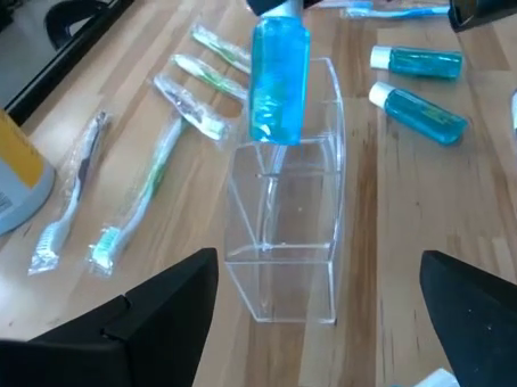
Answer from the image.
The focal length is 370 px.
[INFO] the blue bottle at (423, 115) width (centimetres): 3
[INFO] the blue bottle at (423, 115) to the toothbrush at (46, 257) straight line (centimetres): 34
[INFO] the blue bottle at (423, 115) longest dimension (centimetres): 9
